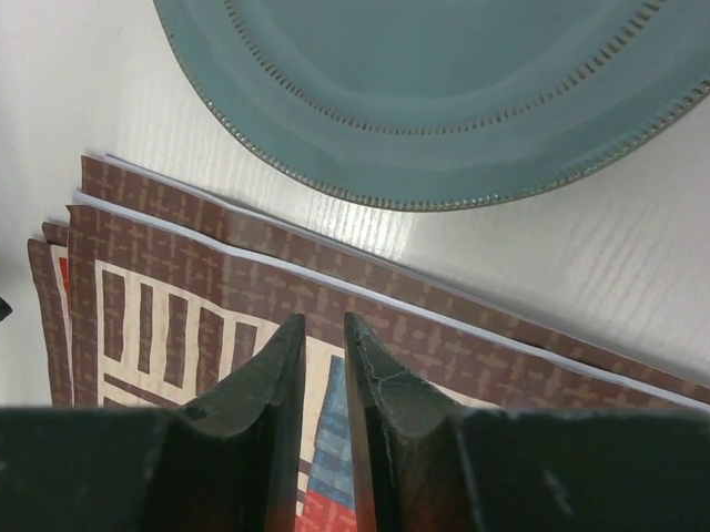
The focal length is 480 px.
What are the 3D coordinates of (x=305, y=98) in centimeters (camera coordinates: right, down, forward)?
(-1.9, -6.5, 18.4)

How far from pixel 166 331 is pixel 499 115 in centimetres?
19.4

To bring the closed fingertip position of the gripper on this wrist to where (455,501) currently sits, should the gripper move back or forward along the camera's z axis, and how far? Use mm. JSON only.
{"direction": "back", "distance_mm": 113}

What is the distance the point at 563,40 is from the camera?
0.157m

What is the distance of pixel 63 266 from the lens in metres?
0.264

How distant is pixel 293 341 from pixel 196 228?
0.135 m

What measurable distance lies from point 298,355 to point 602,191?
127mm

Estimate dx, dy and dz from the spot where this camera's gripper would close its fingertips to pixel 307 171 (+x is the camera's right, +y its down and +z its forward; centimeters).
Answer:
(-0.8, -5.4, 3.5)

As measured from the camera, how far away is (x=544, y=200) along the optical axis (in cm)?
18.0

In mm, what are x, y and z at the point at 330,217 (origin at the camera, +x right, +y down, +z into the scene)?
(-11, -21, 209)

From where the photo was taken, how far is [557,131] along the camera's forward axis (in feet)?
0.516

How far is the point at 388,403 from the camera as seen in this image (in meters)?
0.079

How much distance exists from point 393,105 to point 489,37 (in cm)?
3.9

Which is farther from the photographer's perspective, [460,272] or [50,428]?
[460,272]

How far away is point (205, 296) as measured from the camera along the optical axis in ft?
0.774

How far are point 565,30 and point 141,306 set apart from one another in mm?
228

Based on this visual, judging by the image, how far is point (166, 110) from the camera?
22.0cm

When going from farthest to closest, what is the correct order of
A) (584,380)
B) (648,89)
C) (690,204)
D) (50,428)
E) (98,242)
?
(98,242)
(584,380)
(690,204)
(648,89)
(50,428)

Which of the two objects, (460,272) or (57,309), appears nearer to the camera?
(460,272)

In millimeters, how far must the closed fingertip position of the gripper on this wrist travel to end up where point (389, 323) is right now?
66

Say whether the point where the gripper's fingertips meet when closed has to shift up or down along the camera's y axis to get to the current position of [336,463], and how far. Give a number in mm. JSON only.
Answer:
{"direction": "down", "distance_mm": 81}

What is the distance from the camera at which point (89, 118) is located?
0.770ft

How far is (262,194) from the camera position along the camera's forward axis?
21.7cm

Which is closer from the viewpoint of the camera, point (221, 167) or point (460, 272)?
point (460, 272)

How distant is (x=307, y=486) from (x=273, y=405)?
193mm

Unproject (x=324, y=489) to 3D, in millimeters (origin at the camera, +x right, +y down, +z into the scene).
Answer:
(-16, 115, 244)

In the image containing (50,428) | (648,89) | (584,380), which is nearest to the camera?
(50,428)
